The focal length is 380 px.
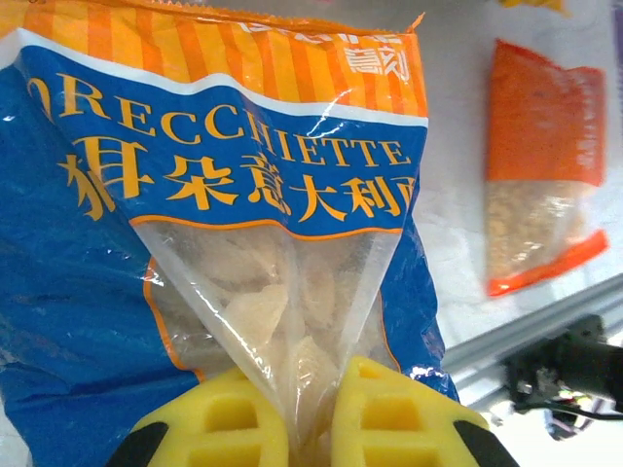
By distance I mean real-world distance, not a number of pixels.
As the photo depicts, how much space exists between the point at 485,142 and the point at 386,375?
416 millimetres

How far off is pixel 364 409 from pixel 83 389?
2.68 inches

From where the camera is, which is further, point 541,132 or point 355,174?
point 541,132

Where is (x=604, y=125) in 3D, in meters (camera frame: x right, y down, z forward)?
(0.353, -0.130, 0.446)

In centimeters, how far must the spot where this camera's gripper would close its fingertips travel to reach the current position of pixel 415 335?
4.8

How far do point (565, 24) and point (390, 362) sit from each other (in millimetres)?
600

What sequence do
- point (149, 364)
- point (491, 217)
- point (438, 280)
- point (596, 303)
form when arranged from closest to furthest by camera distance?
point (149, 364) < point (438, 280) < point (491, 217) < point (596, 303)

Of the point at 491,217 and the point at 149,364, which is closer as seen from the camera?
the point at 149,364

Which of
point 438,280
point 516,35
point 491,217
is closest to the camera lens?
point 438,280

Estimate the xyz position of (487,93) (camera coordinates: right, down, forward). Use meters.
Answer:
(0.206, -0.160, 0.430)

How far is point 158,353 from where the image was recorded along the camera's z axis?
3.48 inches

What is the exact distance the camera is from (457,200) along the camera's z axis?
15.94 inches

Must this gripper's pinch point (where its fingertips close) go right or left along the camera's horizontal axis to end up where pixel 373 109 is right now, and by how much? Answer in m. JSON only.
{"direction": "right", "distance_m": 0.023}

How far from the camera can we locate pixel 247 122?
10.8 centimetres

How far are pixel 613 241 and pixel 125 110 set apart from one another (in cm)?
68.6

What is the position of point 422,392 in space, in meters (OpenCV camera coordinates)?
(0.022, 0.030, 0.071)

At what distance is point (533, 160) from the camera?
409 mm

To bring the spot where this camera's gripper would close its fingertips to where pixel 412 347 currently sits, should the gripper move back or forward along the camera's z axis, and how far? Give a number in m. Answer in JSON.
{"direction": "forward", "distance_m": 0.029}

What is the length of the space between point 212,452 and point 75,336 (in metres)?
0.052

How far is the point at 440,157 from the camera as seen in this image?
39.4cm

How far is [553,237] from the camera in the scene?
0.431 metres

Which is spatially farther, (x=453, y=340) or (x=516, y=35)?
(x=516, y=35)

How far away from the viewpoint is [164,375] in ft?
0.292

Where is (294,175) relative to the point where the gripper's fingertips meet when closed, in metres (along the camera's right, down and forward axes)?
(-0.004, -0.053, 0.023)

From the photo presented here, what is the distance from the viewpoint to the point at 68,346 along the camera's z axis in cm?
8.9

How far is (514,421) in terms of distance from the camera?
445mm
